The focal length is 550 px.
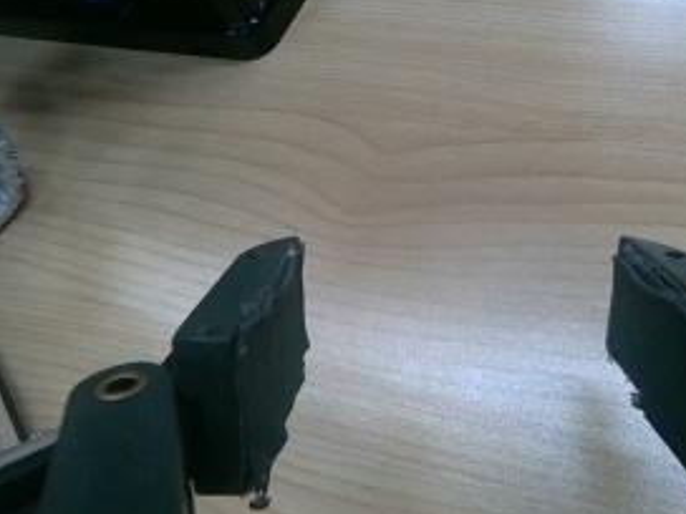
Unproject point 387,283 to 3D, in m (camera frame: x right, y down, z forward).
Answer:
(0.014, 0.008, 0.164)

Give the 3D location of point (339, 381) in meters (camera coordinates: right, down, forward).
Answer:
(0.000, 0.035, 0.154)

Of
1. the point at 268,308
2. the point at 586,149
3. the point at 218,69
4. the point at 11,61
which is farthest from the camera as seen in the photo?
the point at 11,61

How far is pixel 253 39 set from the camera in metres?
0.221

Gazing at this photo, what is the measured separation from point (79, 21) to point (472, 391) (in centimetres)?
23.8

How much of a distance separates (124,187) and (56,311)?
0.050 m

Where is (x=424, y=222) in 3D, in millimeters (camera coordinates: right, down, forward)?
(26, -11, 169)

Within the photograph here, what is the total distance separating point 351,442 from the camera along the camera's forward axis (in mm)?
145

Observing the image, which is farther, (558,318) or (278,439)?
(558,318)

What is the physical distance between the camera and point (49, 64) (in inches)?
10.46

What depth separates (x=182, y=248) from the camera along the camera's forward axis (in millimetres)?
192

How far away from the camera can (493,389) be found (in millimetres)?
141

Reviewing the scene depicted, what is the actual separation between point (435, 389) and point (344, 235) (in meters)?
0.057

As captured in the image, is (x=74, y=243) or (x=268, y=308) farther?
(x=74, y=243)

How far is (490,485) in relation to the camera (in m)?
0.130

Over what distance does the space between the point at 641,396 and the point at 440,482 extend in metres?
0.064

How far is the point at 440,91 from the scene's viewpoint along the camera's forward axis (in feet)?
0.633

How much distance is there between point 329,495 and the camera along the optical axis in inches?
5.55

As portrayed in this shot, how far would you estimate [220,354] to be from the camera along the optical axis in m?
0.070

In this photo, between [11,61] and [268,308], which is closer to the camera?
[268,308]

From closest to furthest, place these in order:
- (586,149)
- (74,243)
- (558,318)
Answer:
(558,318), (586,149), (74,243)

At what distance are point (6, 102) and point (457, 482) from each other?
0.250 metres

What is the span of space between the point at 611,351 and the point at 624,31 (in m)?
0.140
